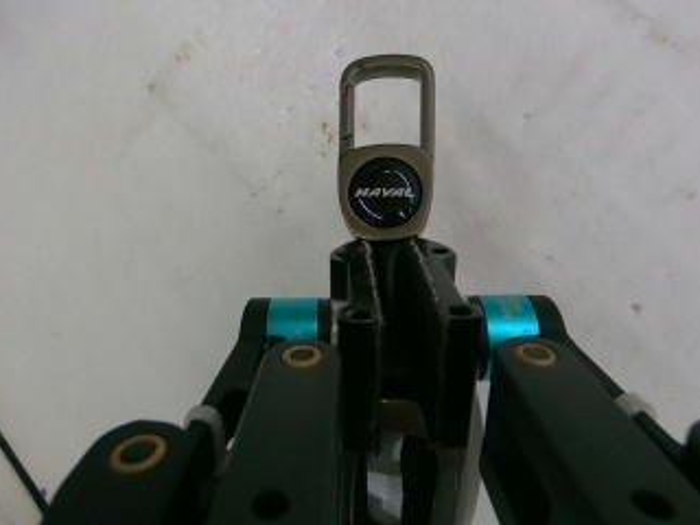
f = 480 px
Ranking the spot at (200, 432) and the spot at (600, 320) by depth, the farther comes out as the spot at (600, 320).
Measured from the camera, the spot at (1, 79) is 20 centimeters away.
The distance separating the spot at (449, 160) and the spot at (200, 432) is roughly 12 centimeters.
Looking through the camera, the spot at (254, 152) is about 17 centimeters away.
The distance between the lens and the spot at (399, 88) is 16 centimeters.
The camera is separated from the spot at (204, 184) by 17 centimeters.
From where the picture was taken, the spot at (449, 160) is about 15 centimeters away.
